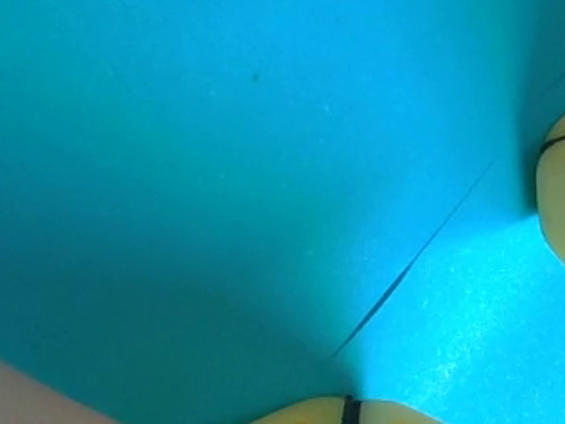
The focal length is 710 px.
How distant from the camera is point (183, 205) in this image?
0.239 ft

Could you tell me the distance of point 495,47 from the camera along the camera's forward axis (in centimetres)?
8.4

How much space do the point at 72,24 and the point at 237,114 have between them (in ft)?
0.06

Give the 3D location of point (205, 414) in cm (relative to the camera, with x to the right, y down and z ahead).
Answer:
(-0.9, 2.3, 8.4)

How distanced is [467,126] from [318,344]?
0.107ft

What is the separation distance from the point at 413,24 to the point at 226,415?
0.05 m

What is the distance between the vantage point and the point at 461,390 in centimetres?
10.3

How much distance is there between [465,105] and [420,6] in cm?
1.4

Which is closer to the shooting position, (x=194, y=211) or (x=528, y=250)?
(x=194, y=211)

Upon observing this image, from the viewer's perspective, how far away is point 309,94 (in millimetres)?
74

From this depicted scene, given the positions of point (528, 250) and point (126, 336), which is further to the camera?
point (528, 250)

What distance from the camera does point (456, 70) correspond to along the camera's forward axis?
3.24 inches

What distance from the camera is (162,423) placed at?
0.08 metres

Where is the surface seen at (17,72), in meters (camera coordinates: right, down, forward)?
(-0.022, -0.012, 0.061)

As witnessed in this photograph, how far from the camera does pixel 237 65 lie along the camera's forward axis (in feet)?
0.23

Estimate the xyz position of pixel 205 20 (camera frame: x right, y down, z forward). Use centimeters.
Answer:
(-0.7, -1.8, 6.7)

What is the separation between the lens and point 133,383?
7.8 cm

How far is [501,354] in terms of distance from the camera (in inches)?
4.12

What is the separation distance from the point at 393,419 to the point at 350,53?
0.141ft

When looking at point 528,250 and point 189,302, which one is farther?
point 528,250
